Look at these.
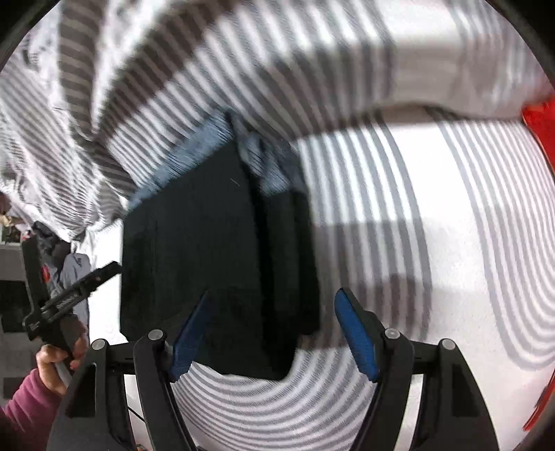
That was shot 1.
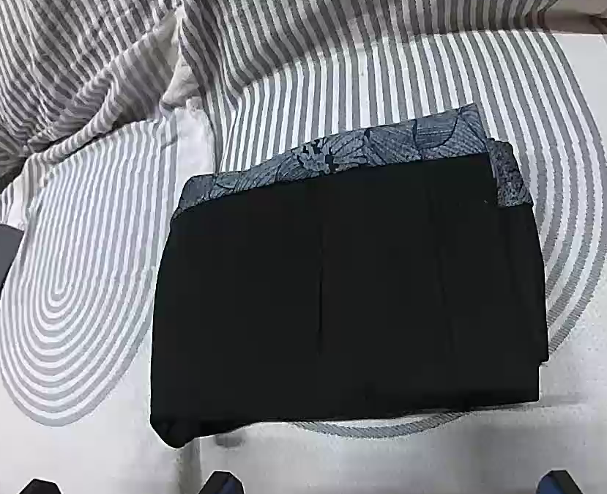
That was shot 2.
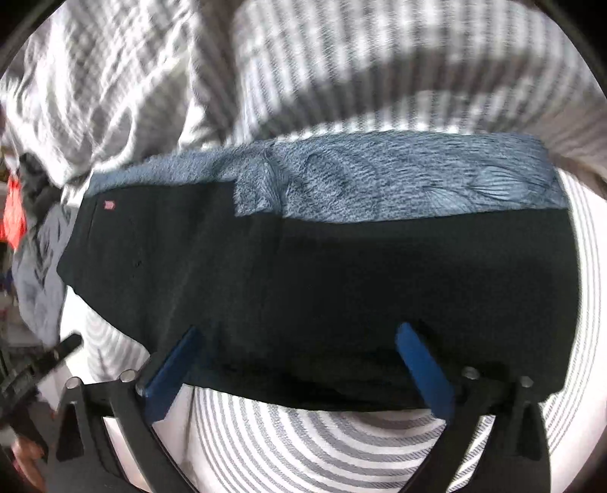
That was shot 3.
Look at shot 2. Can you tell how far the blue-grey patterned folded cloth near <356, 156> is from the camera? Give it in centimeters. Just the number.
29.9

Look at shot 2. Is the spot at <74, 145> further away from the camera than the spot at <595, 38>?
yes

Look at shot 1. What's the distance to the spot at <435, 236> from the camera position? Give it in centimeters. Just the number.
13.4

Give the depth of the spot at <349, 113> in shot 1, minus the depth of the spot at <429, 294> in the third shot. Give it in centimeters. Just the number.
4.2

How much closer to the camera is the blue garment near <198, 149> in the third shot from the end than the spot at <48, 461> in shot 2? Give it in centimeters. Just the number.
24.8

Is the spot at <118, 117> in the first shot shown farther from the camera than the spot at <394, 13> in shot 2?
no

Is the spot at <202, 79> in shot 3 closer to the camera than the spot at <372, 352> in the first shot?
no

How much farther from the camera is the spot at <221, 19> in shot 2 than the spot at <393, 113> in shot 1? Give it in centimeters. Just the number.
26.7

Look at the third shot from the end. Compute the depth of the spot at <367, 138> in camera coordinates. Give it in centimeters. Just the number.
17.0

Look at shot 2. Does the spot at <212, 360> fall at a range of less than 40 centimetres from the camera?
yes

